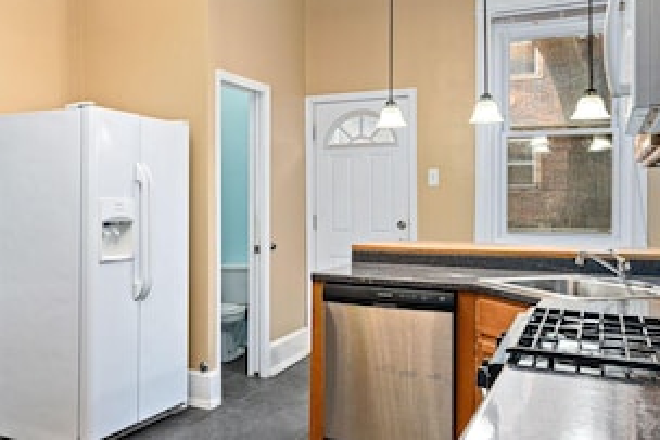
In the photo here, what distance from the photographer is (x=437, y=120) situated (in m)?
5.34

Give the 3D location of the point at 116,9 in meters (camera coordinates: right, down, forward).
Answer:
(-1.32, -1.31, 4.21)

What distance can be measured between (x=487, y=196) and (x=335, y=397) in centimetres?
235

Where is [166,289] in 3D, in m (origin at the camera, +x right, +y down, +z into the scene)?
(-0.91, 0.38, 3.87)

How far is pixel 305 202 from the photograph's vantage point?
563cm

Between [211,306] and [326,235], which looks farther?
[326,235]

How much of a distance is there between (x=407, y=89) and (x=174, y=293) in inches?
96.5

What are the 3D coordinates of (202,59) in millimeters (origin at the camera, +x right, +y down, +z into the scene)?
(-739, -932, 4034)

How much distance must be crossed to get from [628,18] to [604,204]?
3.60 meters

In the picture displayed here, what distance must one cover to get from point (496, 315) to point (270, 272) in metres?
2.18

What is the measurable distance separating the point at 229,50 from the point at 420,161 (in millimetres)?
1771

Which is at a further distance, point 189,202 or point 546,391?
point 189,202

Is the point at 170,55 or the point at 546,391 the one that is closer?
the point at 546,391

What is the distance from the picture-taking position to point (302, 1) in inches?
218

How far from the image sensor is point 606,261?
11.3 ft

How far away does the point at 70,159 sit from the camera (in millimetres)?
3293

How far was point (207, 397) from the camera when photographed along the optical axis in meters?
4.14

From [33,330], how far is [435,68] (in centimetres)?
336

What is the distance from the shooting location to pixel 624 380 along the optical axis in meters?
1.64

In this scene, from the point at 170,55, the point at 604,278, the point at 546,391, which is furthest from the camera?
the point at 170,55

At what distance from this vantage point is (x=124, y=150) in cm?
349

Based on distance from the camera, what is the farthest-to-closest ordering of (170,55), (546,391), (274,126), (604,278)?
(274,126)
(170,55)
(604,278)
(546,391)

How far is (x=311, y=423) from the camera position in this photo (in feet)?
11.2
